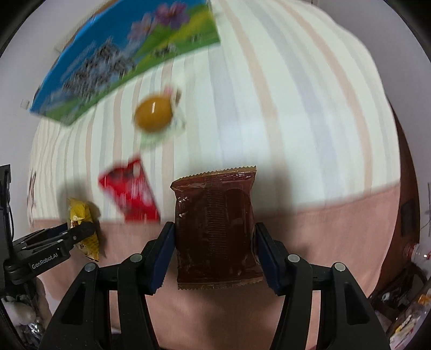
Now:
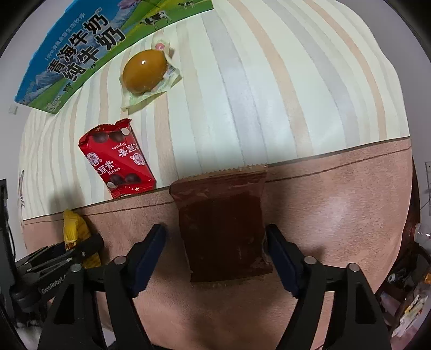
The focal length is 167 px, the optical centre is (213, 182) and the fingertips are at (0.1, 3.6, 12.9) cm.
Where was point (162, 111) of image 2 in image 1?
[167, 155]
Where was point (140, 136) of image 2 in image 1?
[149, 171]
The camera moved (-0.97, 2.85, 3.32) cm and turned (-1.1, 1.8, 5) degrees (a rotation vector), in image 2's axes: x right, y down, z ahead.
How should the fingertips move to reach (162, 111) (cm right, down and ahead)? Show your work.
In image 1: (167, 155)
Lens distortion: too large to triangulate
Depth by eye ≈ 11.0 cm
Right of the camera ≈ -3.8 cm
Down from the camera ≈ -5.2 cm
Offset = (right, down, depth) - fingertips = (-3.8, -5.2, 11.0) - (0.1, 3.6, 12.9) = (-3.9, -8.8, -1.9) cm
Would closing now pinch that exact spot? no
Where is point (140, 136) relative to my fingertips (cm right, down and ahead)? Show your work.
In image 1: (149, 171)
Lens distortion: too large to triangulate
Depth by eye ≈ 11.6 cm
Right of the camera ≈ -5.7 cm
Down from the camera ≈ -3.6 cm
Offset = (right, down, depth) - fingertips = (-5.7, -3.6, 11.6) - (0.1, 3.6, 12.9) = (-5.8, -7.2, -1.3) cm
Would closing now pinch that exact spot? no
